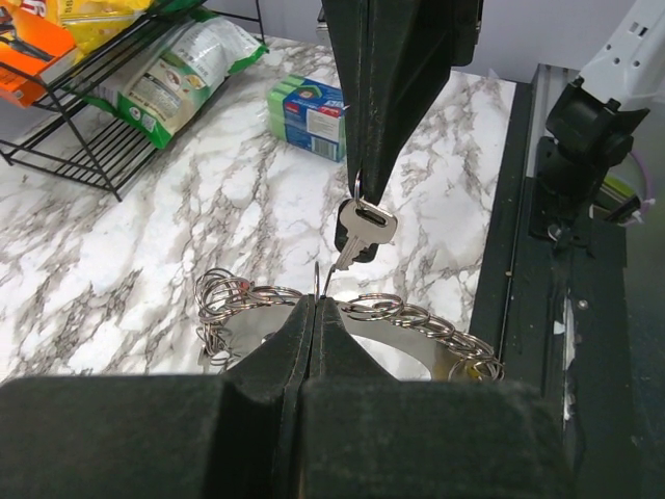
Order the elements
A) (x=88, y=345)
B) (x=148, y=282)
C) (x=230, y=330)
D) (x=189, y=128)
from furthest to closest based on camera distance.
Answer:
1. (x=189, y=128)
2. (x=148, y=282)
3. (x=88, y=345)
4. (x=230, y=330)

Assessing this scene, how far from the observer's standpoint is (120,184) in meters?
0.543

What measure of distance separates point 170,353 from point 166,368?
0.015 meters

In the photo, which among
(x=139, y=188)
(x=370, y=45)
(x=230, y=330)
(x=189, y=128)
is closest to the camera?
(x=370, y=45)

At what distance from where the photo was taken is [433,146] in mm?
605

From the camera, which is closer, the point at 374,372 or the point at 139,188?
the point at 374,372

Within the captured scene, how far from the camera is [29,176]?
22.41 inches

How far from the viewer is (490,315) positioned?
17.56 inches

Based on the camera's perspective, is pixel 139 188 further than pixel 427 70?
Yes

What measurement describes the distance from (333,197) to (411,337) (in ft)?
1.338

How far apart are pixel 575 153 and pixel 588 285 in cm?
15.4

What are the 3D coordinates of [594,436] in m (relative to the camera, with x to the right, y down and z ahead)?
(0.238, 0.167, 0.369)

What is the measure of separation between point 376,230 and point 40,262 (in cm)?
48.5

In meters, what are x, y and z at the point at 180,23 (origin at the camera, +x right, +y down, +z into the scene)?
(-0.225, -0.334, 0.583)

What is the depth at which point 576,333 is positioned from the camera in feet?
1.403

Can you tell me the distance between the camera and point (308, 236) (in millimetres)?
506

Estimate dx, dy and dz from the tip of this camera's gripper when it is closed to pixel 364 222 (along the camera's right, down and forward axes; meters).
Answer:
(0.019, -0.032, 0.025)

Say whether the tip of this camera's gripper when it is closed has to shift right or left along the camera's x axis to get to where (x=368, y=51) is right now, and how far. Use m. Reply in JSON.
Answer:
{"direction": "right", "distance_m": 0.018}

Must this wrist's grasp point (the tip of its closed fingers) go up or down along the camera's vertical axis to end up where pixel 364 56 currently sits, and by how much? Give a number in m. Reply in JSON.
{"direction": "up", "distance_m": 0.092}

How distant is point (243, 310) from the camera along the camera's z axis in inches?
6.54

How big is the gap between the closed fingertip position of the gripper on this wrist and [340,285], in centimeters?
31.7

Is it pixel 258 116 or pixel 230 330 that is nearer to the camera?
pixel 230 330

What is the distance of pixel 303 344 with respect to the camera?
97 millimetres

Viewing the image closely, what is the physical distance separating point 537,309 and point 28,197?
0.663m

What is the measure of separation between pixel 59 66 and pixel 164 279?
25.5 cm

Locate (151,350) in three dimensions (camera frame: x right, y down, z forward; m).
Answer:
(-0.191, 0.100, 0.419)

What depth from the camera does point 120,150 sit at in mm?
580
